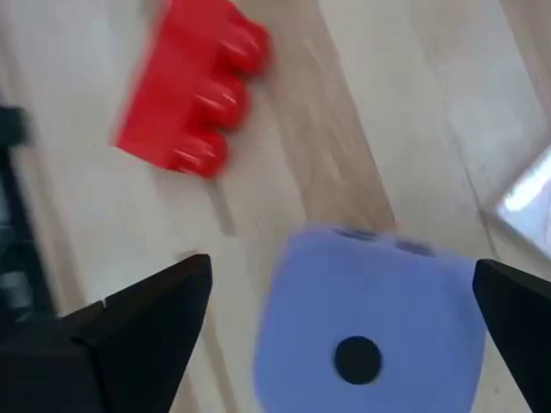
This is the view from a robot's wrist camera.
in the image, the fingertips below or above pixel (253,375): above
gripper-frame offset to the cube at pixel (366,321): right: 9 mm; down: 26 mm; forward: 11 mm
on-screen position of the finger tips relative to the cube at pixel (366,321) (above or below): above
